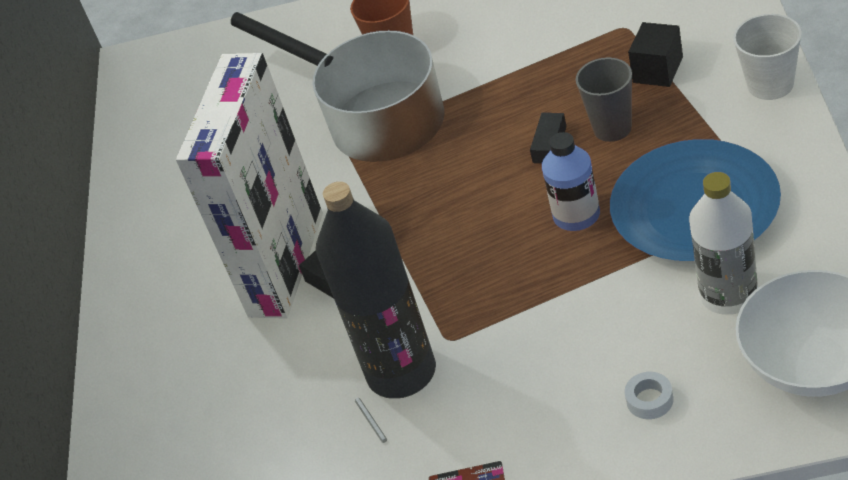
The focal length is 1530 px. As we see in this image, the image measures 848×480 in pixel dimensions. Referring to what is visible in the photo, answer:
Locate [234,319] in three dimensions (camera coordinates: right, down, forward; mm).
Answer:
(-245, 103, 1982)

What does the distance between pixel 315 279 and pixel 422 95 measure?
0.30m

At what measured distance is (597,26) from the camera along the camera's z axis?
7.307 feet

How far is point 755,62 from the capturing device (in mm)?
1992

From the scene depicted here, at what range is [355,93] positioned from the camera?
2.23 meters

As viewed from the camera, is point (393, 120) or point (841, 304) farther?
point (393, 120)

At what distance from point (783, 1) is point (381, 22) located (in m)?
1.57

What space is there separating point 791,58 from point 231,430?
86.1 centimetres

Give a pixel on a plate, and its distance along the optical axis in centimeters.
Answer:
(676, 187), 196.8 centimeters

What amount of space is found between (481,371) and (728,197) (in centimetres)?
36.2

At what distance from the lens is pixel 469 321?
1893 mm

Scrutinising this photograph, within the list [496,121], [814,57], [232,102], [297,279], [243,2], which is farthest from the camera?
[243,2]

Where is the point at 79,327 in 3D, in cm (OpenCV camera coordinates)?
(-45.7, 11.6, 203.3)

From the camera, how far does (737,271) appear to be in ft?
5.78

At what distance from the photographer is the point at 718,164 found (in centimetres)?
197.2

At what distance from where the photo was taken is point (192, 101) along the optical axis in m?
2.31

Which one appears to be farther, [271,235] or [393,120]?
[393,120]

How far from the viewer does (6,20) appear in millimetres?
2022
